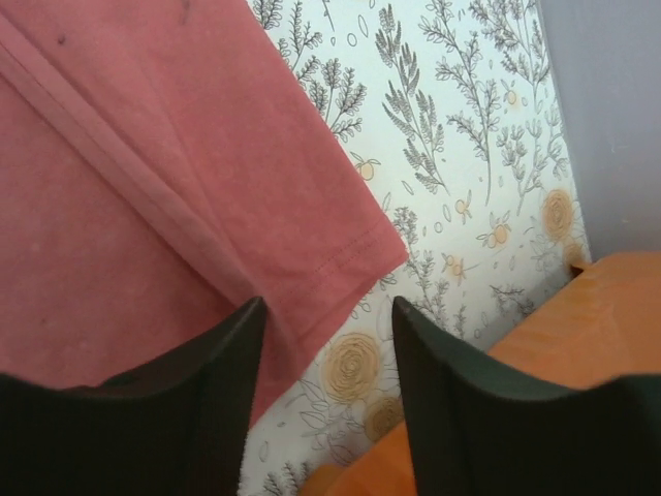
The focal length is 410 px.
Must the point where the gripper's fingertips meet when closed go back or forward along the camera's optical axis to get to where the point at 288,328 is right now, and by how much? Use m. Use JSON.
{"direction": "forward", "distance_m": 0.048}

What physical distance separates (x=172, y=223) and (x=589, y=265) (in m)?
0.306

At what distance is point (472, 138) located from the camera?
10.24 inches

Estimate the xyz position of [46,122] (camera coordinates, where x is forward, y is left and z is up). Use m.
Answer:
(0.152, 0.108, 0.049)

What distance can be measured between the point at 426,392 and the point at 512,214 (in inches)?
8.84

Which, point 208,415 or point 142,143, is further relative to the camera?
point 142,143

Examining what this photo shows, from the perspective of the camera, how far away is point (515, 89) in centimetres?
27.8

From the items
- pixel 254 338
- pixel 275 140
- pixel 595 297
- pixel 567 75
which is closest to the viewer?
pixel 254 338

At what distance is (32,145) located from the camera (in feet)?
0.494

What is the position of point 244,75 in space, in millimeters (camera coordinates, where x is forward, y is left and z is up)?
(187, 40, 82)

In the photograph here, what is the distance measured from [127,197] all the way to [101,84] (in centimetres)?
4.6

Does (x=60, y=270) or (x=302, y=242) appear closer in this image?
(x=60, y=270)

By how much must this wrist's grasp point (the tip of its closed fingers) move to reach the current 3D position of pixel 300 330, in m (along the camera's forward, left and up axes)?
(0.053, 0.014, -0.019)

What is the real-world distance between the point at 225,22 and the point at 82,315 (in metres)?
0.141

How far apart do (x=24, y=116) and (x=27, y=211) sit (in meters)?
0.035

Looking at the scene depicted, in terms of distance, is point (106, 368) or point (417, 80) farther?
point (417, 80)

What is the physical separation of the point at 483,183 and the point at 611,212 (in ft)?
0.488

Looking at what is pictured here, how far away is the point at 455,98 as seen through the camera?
0.825 feet

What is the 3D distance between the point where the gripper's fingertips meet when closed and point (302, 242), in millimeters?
61

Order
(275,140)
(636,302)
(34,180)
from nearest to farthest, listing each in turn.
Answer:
1. (34,180)
2. (275,140)
3. (636,302)

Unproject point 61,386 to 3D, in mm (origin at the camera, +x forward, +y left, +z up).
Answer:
(158, 106, -53)

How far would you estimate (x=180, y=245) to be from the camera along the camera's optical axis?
17.7cm

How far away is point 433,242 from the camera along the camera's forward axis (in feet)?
0.812

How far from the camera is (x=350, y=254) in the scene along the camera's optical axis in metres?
0.216

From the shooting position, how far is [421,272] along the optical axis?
0.802ft

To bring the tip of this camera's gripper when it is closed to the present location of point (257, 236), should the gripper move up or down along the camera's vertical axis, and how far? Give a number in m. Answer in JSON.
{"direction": "up", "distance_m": 0.027}

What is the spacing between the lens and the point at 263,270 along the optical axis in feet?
0.641
